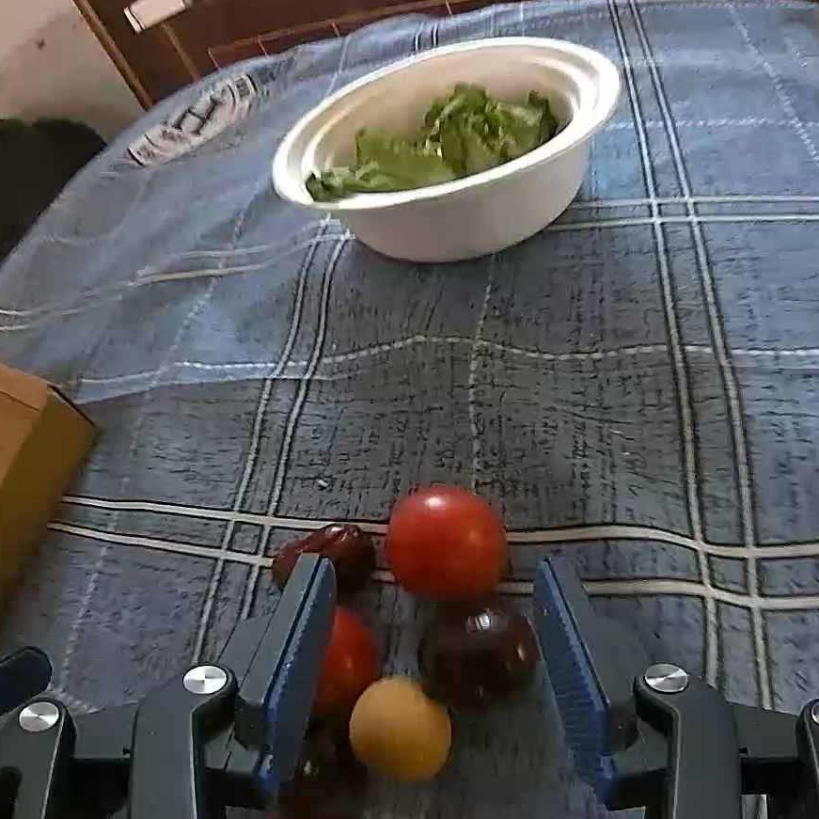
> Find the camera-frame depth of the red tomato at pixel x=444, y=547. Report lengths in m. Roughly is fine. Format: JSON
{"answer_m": 0.14}
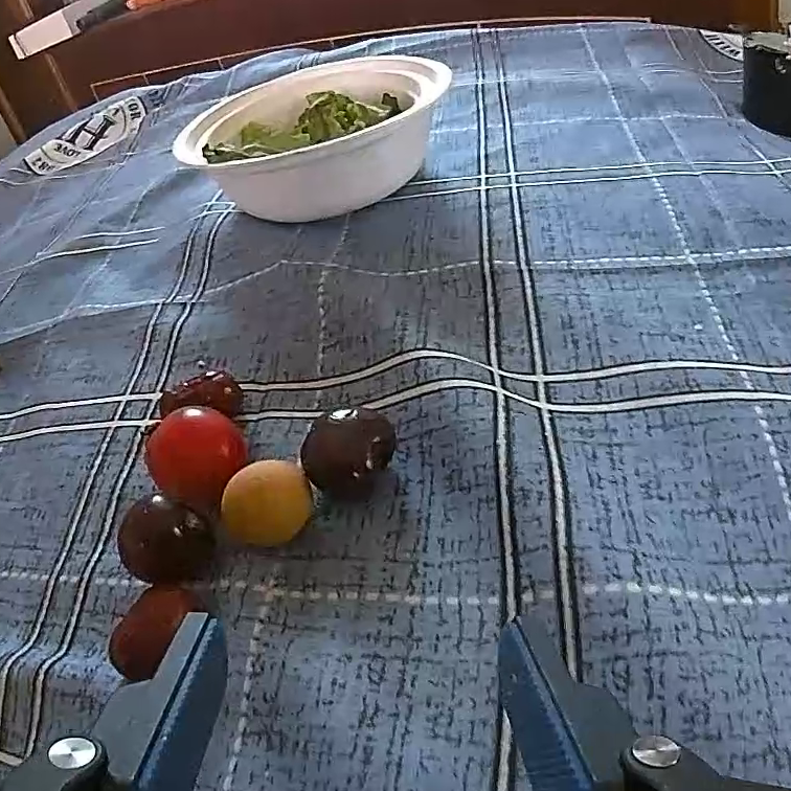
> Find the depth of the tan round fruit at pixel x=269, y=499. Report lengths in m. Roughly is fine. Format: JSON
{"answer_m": 0.19}
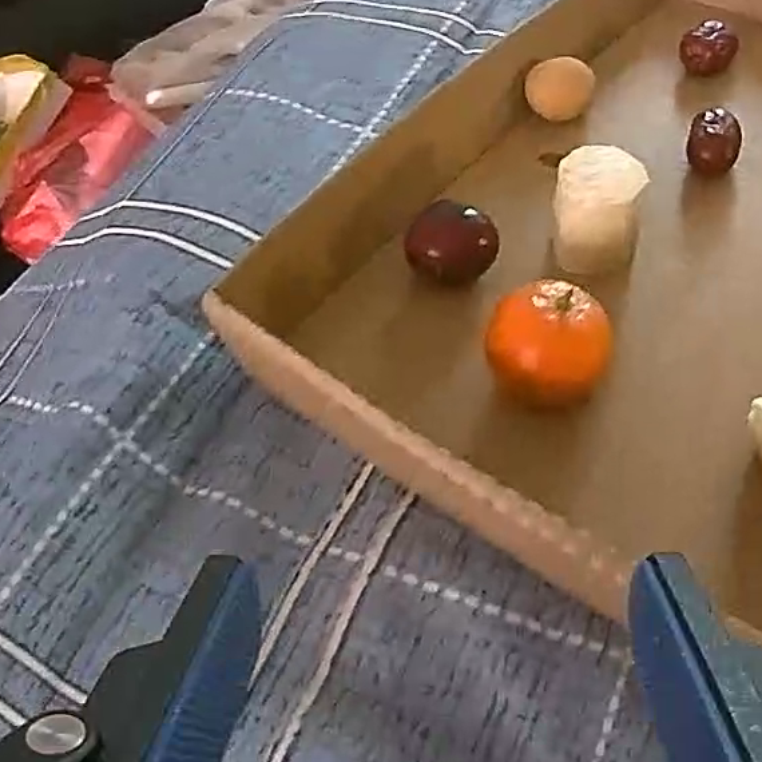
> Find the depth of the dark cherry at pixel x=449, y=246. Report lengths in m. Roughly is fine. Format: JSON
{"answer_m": 0.26}
